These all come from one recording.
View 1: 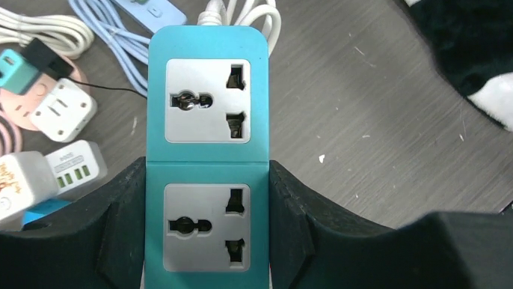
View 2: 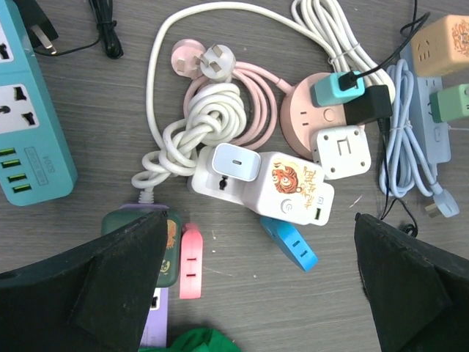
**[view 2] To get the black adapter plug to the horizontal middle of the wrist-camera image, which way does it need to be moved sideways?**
left

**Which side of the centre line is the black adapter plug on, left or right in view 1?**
left

